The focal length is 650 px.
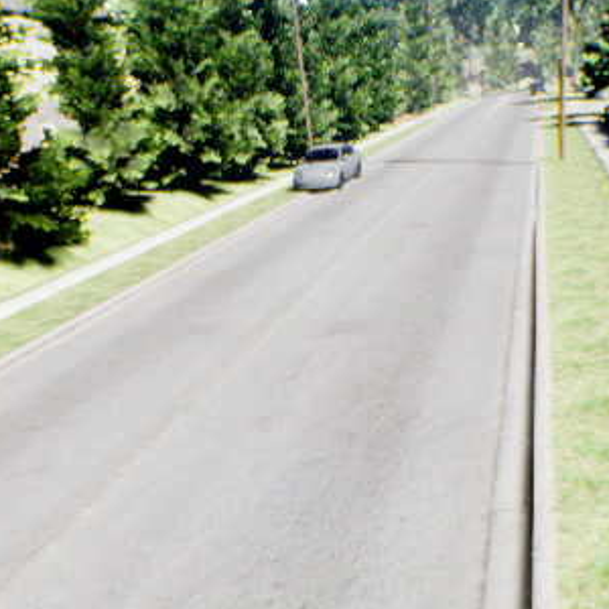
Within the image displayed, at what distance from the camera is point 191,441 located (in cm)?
765

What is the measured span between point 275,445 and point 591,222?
36.5 feet

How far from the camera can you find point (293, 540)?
559 centimetres

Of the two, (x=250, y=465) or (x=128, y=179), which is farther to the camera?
(x=128, y=179)

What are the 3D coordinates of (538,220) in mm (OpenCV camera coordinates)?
(5748, -1993, 16193)

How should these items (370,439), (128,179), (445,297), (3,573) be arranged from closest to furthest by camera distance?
(3,573), (370,439), (445,297), (128,179)

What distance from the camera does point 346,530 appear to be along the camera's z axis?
18.5 ft

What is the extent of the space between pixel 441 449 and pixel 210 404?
10.8 feet

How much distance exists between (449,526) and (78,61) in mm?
20549

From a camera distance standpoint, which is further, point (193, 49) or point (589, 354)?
point (193, 49)

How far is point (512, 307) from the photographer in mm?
10741

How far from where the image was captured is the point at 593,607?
14.1ft

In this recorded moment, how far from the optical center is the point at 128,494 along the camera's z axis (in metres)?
6.69

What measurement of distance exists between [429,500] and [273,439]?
2.17m

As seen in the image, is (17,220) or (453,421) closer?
(453,421)

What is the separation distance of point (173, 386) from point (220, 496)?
321cm

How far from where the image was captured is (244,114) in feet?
102

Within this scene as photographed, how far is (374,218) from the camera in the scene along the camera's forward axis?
20015mm

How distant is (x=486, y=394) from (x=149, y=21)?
874 inches

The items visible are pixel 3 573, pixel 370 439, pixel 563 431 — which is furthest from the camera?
pixel 370 439

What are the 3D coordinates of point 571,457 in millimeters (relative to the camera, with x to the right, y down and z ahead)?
(2553, 1479, 6092)

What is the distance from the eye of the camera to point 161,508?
635 centimetres

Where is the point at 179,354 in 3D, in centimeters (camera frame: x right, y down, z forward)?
(-205, 86, 1068)
